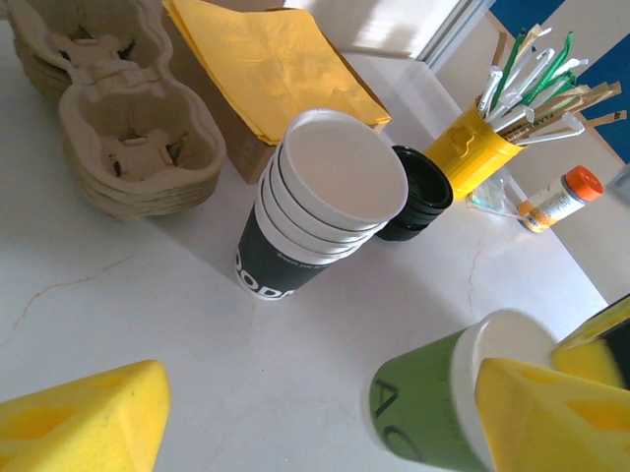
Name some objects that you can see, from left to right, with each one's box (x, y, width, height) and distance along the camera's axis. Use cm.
1. cardboard cup carrier: [8, 0, 218, 219], 32.1 cm
2. cardboard box: [162, 10, 224, 174], 38.4 cm
3. yellow envelope: [164, 0, 226, 146], 43.4 cm
4. cardboard cup carrier: [235, 109, 173, 191], 22.7 cm
5. green paper cup: [369, 312, 186, 160], 20.9 cm
6. black plastic bowl: [377, 220, 50, 22], 42.5 cm
7. black plastic bowl: [393, 146, 61, 69], 43.9 cm
8. black plastic bowl: [394, 206, 45, 18], 40.2 cm
9. yellow cup: [425, 104, 100, 96], 49.4 cm
10. bottle with orange cap: [518, 165, 86, 67], 53.9 cm

